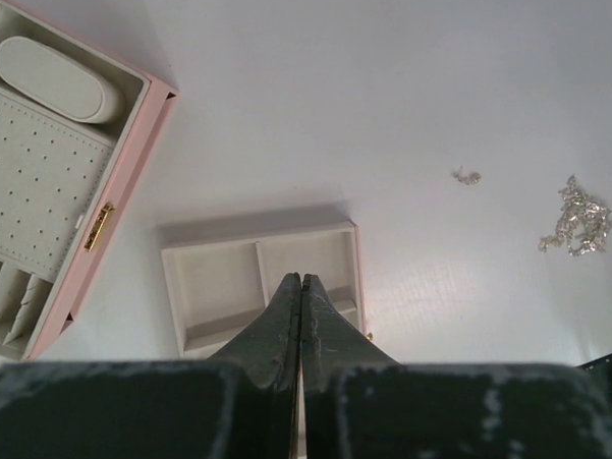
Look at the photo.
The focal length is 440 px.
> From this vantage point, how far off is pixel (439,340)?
approximately 43.5 centimetres
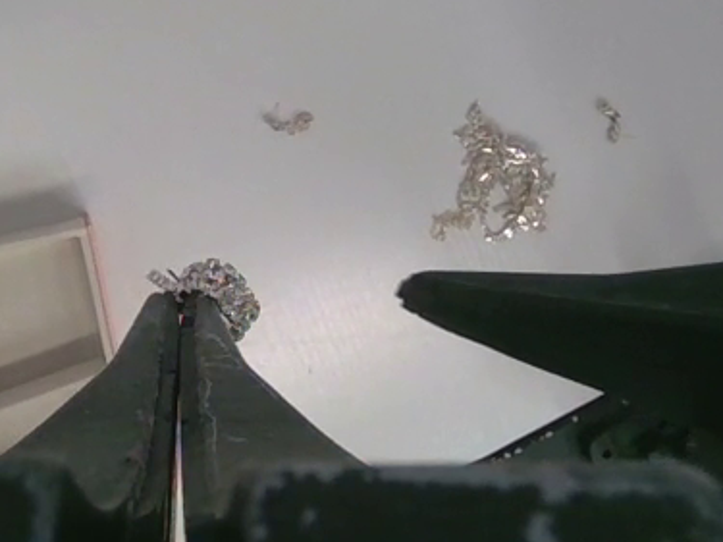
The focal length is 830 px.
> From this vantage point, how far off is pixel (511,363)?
approximately 51.7 centimetres
